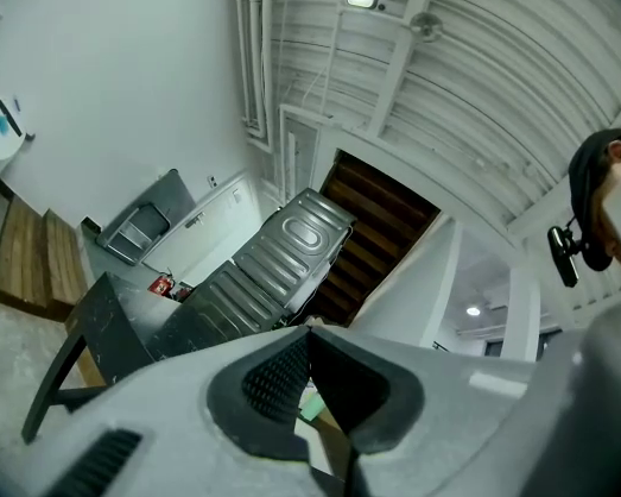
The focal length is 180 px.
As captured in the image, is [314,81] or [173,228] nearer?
[314,81]

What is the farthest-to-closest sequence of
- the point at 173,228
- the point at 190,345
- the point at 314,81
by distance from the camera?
the point at 173,228
the point at 314,81
the point at 190,345

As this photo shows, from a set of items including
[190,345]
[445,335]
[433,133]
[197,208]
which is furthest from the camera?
[445,335]

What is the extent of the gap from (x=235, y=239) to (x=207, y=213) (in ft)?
3.736

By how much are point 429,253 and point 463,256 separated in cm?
111.0

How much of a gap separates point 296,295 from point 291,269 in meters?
0.162

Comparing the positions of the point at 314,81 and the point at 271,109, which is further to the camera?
the point at 271,109

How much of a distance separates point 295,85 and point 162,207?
200.9 cm

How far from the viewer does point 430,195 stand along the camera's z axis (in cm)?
141.5

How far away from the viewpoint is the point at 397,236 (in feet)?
6.248

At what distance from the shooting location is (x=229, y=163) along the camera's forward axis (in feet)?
7.461

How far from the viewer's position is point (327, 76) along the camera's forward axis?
1.160m

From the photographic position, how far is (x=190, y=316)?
1.951ft

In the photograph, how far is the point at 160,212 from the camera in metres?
1.593

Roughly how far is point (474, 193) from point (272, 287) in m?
1.879

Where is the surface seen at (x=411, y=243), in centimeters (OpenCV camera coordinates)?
(111.5, -5.2, 182.8)

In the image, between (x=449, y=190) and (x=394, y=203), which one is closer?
(x=449, y=190)

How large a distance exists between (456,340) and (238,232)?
6414 mm

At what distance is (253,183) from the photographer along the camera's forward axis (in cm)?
300.9

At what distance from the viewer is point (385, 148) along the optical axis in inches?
54.05

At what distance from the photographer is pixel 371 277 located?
2281 millimetres

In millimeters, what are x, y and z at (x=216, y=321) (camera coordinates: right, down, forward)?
(-525, 415, 906)

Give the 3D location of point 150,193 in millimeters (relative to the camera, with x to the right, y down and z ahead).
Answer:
(-1594, -533, 1375)
